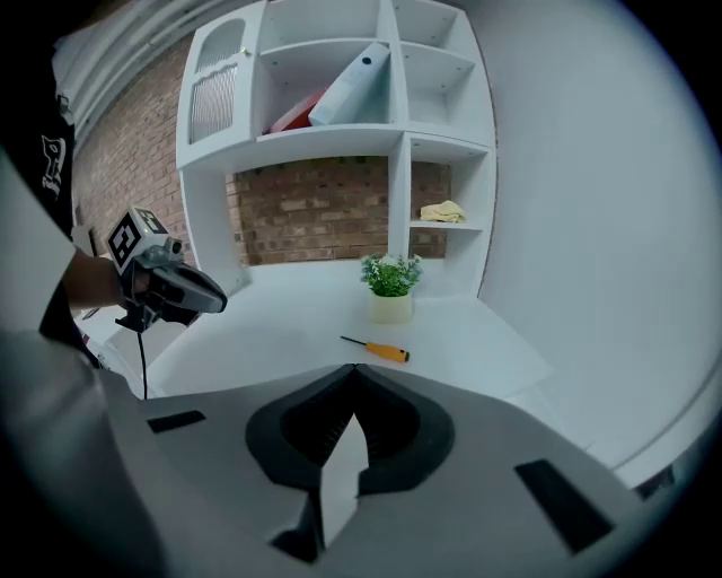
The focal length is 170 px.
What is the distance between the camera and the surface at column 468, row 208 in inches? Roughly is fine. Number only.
20
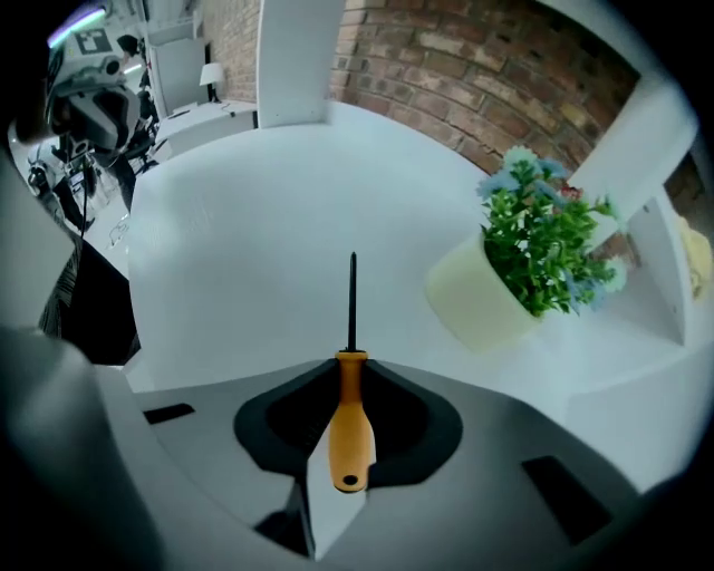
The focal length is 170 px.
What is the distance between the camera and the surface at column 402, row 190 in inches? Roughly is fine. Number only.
11
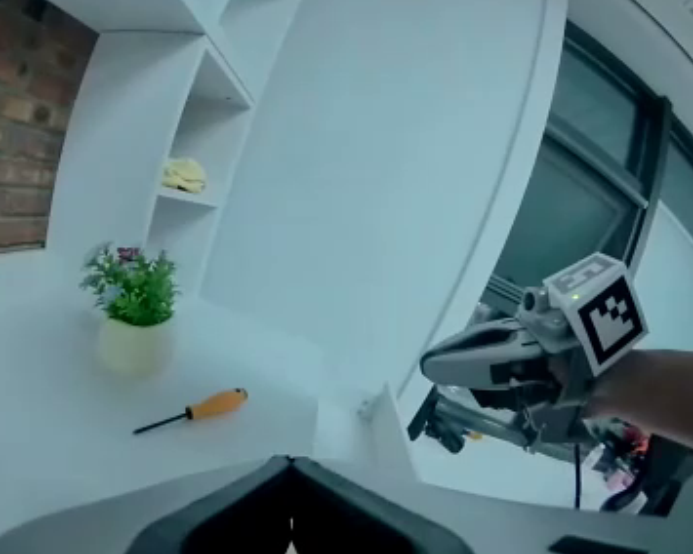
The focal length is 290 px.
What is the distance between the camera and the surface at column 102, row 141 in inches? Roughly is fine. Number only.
14
